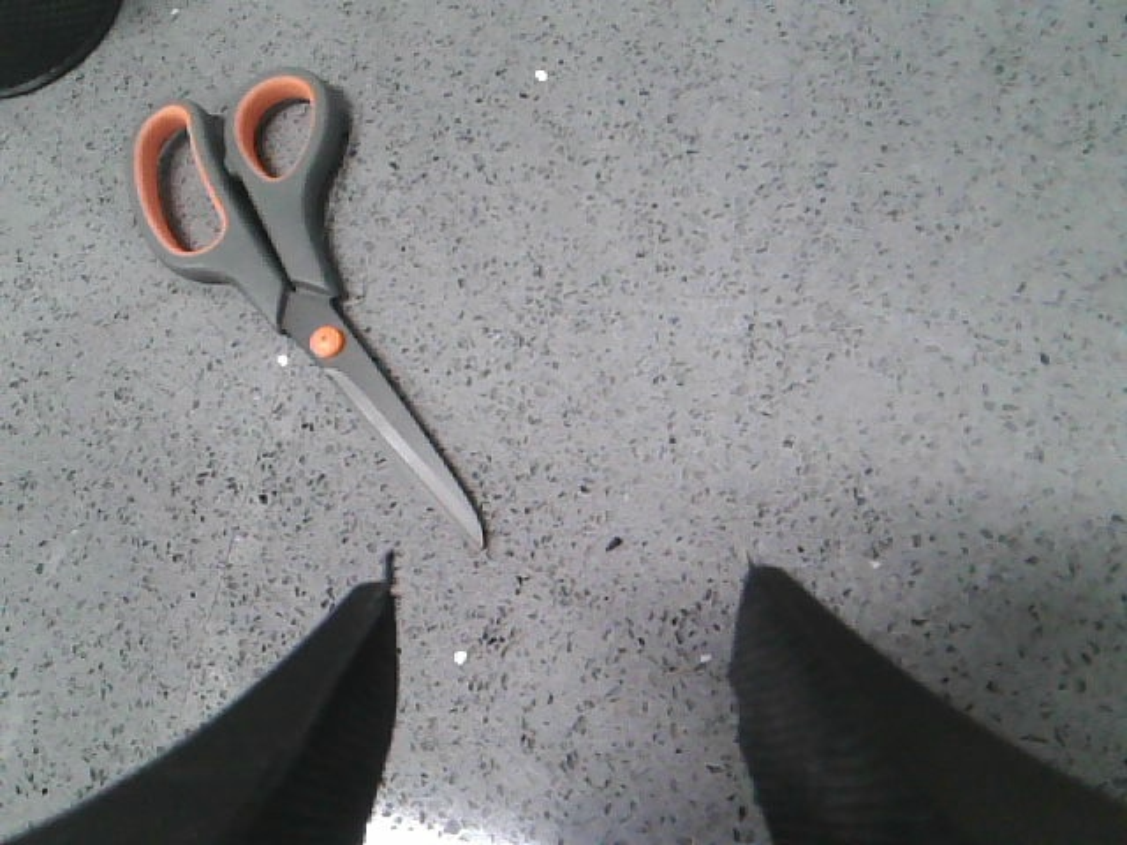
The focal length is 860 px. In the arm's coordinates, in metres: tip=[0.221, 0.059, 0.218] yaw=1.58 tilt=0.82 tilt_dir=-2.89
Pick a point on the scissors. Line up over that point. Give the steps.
Scissors: at (268, 250)
Where the gripper would land: (684, 708)
Gap right in the picture ≈ -0.119 m
Gap up in the picture ≈ 0.144 m
Picture right, in the arm's axes = (cos(yaw), sin(yaw)) = (cos(1.58), sin(1.58)) = (-0.009, 1.000)
Picture up, in the arm's axes = (-sin(yaw), cos(yaw)) = (-1.000, -0.009)
Move = gap right × picture right + gap up × picture up = -0.119 × (-0.009, 1.000) + 0.144 × (-1.000, -0.009) = (-0.143, -0.120) m
New position = tip + move = (0.221, 0.059) + (-0.143, -0.120) = (0.078, -0.061) m
Distance to move = √((-0.143)² + (-0.120)²) = 0.187 m
Lined up to begin with (within 0.02 m)? 0.187 ≥ 0.02, so no
